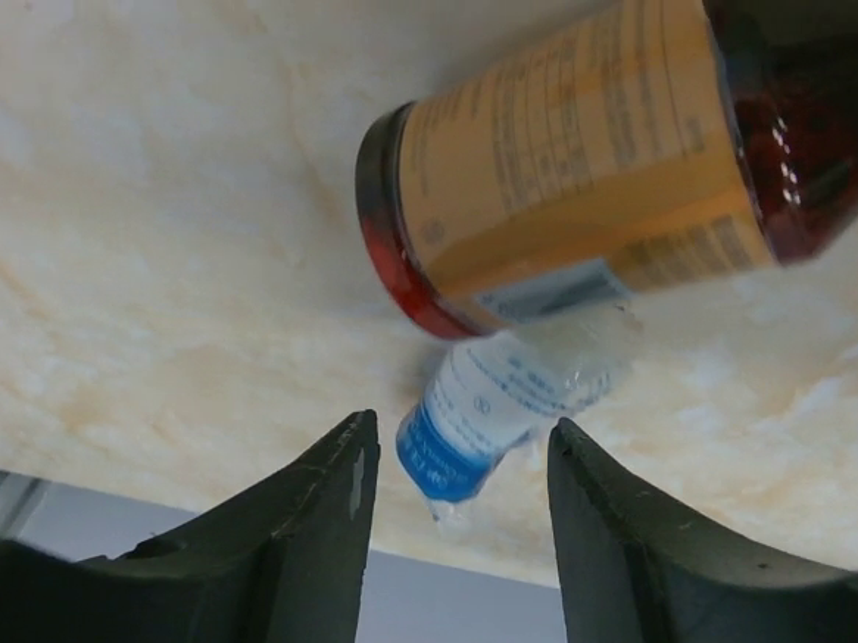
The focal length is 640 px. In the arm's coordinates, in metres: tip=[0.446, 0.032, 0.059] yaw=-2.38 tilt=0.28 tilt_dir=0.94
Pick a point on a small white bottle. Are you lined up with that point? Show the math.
Small white bottle: pixel (518, 378)
Going straight down, the gripper lands at: (470, 397)
Offset right in the image ≈ 0.010 m
Offset up in the image ≈ 0.012 m
Image right, in the arm's axes = (cos(yaw), sin(yaw)) = (cos(-2.38), sin(-2.38)) = (-0.724, -0.690)
Image up, in the arm's axes = (-sin(yaw), cos(yaw)) = (0.690, -0.724)
Move = offset right * image right + offset up * image up = 0.010 * (-0.724, -0.690) + 0.012 * (0.690, -0.724) = (0.001, -0.016) m
Goal = tip + move = (0.446, 0.032) + (0.001, -0.016) = (0.447, 0.016) m
Length of the move = sqrt(0.001^2 + (-0.016)^2) = 0.016 m
Lined up (within 0.02 m)? 0.016 < 0.02, so yes
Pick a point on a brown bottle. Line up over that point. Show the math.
Brown bottle: pixel (670, 147)
Going straight down, the gripper lands at: (470, 397)
Offset right in the image ≈ 0.027 m
Offset up in the image ≈ 0.085 m
Image right, in the arm's axes = (cos(yaw), sin(yaw)) = (cos(-2.38), sin(-2.38)) = (-0.724, -0.690)
Image up, in the arm's axes = (-sin(yaw), cos(yaw)) = (0.690, -0.724)
Move = offset right * image right + offset up * image up = 0.027 * (-0.724, -0.690) + 0.085 * (0.690, -0.724) = (0.039, -0.080) m
Goal = tip + move = (0.446, 0.032) + (0.039, -0.080) = (0.485, -0.048) m
Length of the move = sqrt(0.039^2 + (-0.080)^2) = 0.089 m
Lined up before moving (within 0.02 m)? 0.089 >= 0.02, so no
